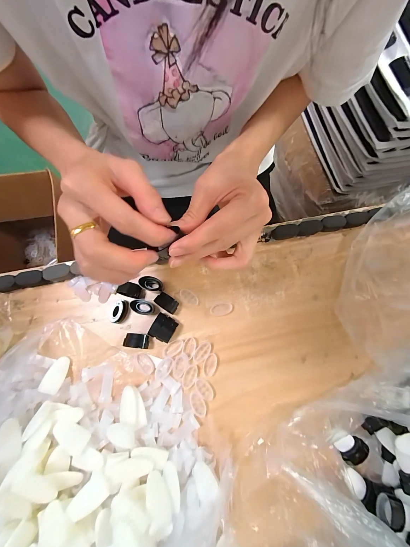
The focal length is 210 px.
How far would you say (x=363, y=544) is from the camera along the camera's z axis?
7.71 inches

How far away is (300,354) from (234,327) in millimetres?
102

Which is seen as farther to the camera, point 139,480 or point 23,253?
point 23,253

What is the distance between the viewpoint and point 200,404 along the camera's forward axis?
288 millimetres

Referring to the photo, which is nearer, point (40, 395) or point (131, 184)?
point (131, 184)

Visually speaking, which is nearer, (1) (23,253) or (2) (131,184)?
(2) (131,184)

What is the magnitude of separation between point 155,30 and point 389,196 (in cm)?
62.5

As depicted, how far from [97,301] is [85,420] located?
0.504 feet

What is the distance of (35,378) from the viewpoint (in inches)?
11.49

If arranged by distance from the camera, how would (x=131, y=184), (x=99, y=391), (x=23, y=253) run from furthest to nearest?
(x=23, y=253) > (x=99, y=391) > (x=131, y=184)

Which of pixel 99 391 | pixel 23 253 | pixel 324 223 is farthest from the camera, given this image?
pixel 23 253

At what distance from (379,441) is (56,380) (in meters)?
0.421

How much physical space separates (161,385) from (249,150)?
1.031 feet

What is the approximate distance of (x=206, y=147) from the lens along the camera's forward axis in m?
0.299

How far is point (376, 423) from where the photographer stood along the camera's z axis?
0.274 meters

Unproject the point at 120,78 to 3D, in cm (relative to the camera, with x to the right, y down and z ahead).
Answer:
(-7.8, -17.9, 19.8)

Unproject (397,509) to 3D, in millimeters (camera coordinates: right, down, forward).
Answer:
(215, 264, 236)

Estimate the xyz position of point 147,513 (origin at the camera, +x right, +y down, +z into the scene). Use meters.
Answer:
(-0.060, 0.255, 0.227)

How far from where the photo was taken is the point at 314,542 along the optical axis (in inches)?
7.90

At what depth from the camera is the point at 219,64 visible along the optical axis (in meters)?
0.187

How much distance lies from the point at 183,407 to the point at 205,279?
0.177 m

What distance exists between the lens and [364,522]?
0.206m

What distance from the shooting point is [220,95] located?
0.214 m
